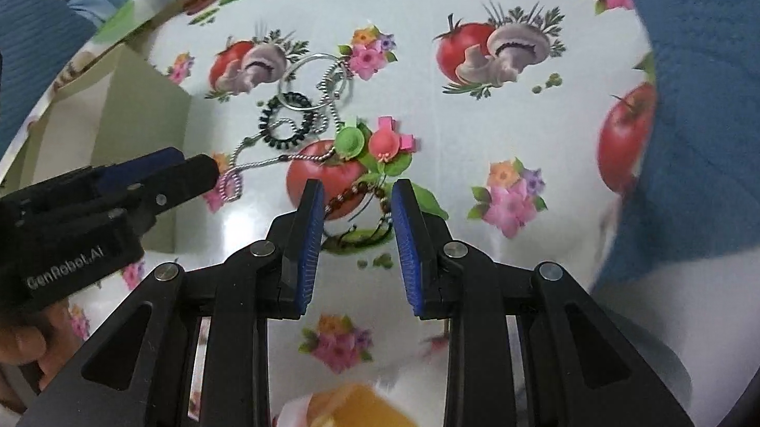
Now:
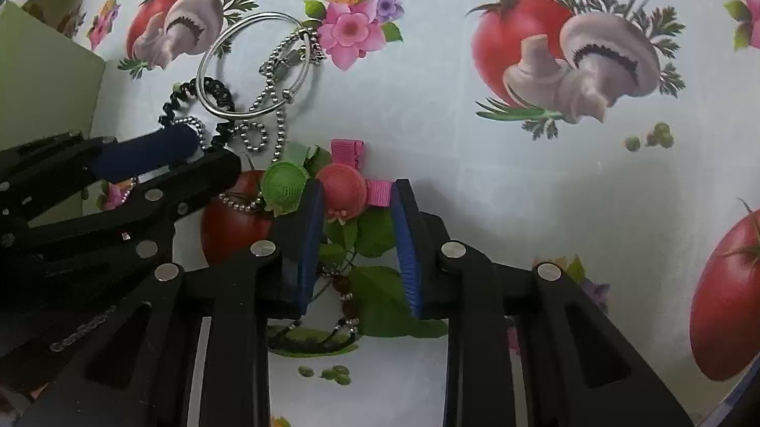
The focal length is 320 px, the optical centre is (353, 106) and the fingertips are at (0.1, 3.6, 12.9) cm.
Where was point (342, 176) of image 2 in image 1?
[383, 135]
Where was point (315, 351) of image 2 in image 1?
[367, 244]
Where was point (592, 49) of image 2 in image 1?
[506, 45]
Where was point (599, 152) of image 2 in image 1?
[517, 98]
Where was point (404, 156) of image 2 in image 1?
[407, 119]
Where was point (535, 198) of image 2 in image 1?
[483, 129]
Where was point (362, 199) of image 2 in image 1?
[397, 145]
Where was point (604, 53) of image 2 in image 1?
[514, 46]
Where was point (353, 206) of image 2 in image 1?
[392, 149]
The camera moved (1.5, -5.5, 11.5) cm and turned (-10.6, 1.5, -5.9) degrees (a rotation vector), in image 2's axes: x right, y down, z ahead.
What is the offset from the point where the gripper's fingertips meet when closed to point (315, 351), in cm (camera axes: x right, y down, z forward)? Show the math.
Same point in image 1: (367, 244)
Lens distortion: too large to triangulate
Depth by eye: about 11.7 cm
Right of the camera: about -1.8 cm
Down from the camera: about 11.5 cm
Offset = (right, down, depth) - fingertips = (-1.8, 11.5, 11.7) - (0.1, 3.6, 12.9) = (-1.9, 7.9, -1.2) cm
Between the fingers? no
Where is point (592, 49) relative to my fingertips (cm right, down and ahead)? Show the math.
Same point in image 1: (506, 45)
Lens distortion: too large to triangulate
Depth by eye: about 12.3 cm
Right of the camera: about 11.8 cm
Down from the camera: about -2.8 cm
Offset = (right, down, depth) - fingertips = (11.8, -2.8, 12.3) - (0.1, 3.6, 12.9) = (11.7, -6.4, -0.6) cm
Between the fingers? no
